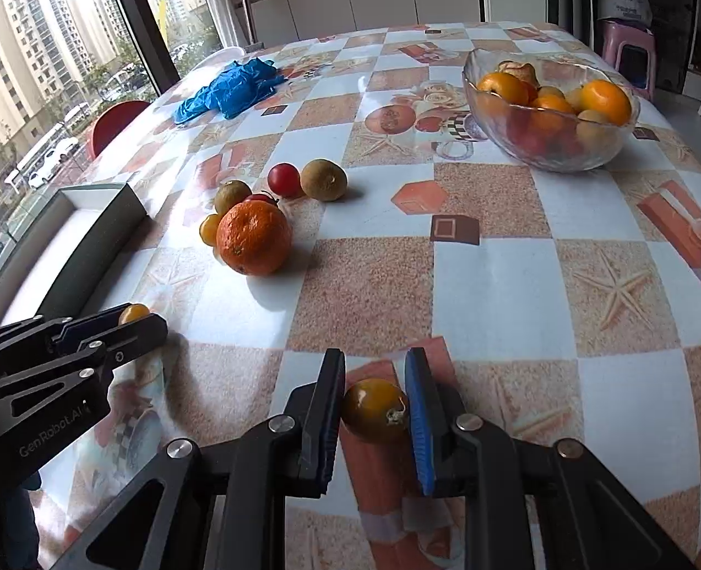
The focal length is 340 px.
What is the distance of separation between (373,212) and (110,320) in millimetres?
167

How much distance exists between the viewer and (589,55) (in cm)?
27.6

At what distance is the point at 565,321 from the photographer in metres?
0.126

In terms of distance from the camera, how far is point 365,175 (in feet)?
0.693

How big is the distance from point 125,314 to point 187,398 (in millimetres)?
61

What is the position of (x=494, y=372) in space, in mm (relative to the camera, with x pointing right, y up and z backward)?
(57, -35, -123)

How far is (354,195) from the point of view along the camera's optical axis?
0.201m

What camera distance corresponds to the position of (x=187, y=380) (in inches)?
5.95

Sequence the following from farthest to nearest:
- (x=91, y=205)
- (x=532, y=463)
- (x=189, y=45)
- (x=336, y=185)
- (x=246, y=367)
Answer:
1. (x=189, y=45)
2. (x=91, y=205)
3. (x=336, y=185)
4. (x=246, y=367)
5. (x=532, y=463)

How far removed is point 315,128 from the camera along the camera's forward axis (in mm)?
266

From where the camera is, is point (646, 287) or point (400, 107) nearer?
point (646, 287)

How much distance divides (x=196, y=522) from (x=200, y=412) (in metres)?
0.093

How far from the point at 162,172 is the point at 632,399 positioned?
0.404 meters

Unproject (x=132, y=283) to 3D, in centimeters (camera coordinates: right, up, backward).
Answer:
(-15.4, 0.0, -20.4)

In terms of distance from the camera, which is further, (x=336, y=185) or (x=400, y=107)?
(x=400, y=107)

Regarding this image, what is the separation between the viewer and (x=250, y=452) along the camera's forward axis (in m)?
0.066

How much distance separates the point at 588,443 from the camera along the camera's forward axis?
9.5 cm

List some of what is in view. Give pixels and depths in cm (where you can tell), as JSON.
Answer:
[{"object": "darker yellow tomato", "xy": [374, 411], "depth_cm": 9.8}, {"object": "glass bowl", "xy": [552, 157]}, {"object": "bench", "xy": [492, 284], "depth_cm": 14.6}]
